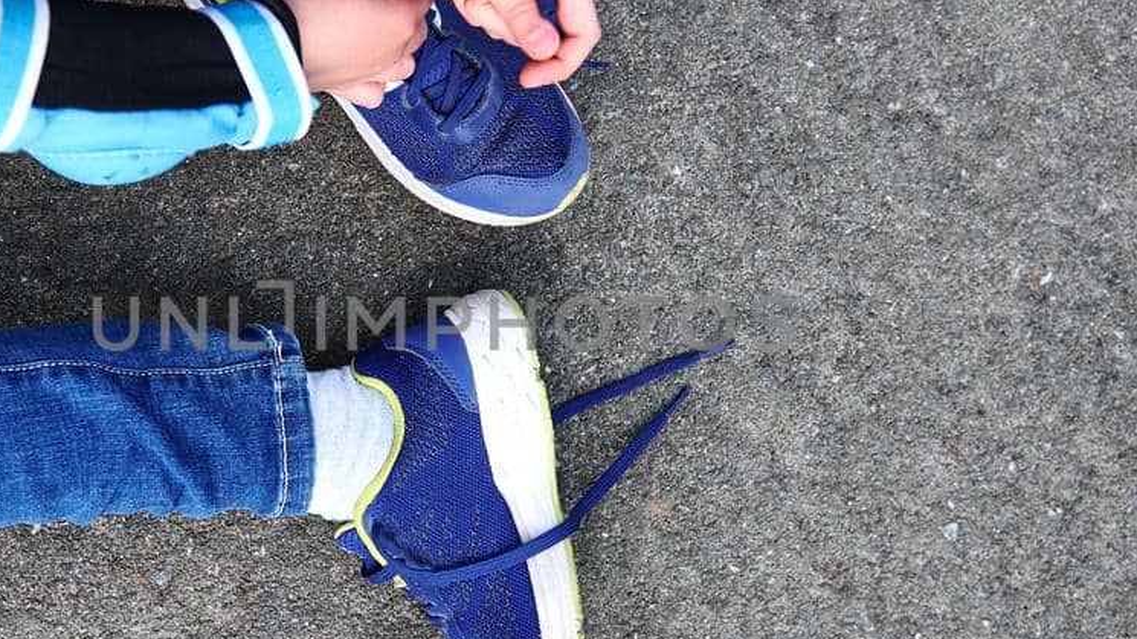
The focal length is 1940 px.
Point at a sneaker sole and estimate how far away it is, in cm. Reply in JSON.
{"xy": [531, 502], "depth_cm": 82.8}
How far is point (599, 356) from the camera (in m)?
0.870
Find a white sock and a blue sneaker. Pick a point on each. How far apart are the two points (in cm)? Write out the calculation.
White sock: pixel (345, 441), depth ≈ 80.0 cm
Blue sneaker: pixel (489, 522), depth ≈ 81.8 cm
Offset across the image ≈ 7.0 cm
Depth offset = 81.8 − 80.0 = 1.8 cm
Straight-line distance = √(offset across the image² + depth offset²) = √(7.0² + 1.8²) = 7.2 cm
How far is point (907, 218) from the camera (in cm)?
87.0
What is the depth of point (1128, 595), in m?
0.863
